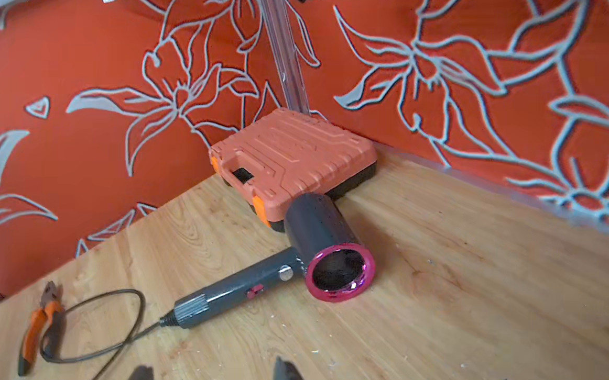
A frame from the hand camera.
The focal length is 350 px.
**Question:** Camera-to-grey hair dryer at (322, 246) range in centimeters? A rough figure will do. Format: JSON
**Answer:** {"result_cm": 39}

**Question:** At what distance from the camera does the orange case at (289, 159) appear in centimeters? A rough figure will do. Format: JSON
**Answer:** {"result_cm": 58}

**Question:** From the viewpoint of this shot, is pixel (183, 148) under 41 centimeters away? Format: JSON
**Answer:** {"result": false}

**Question:** Is it the case that pixel (520, 120) is closer to the camera than pixel (369, 120)? Format: JSON
**Answer:** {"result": true}

**Question:** What distance is pixel (118, 162) from the camera at in centimeters? A rough figure will do. Format: JSON
**Answer:** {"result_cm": 63}

**Question:** What's the range from the camera to pixel (480, 210) in centimeters? A rough figure will do. Format: JSON
**Answer:** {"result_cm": 49}

**Question:** What distance is pixel (87, 54) from the camera at in centimeters? A rough figure will do. Format: JSON
**Answer:** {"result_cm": 54}

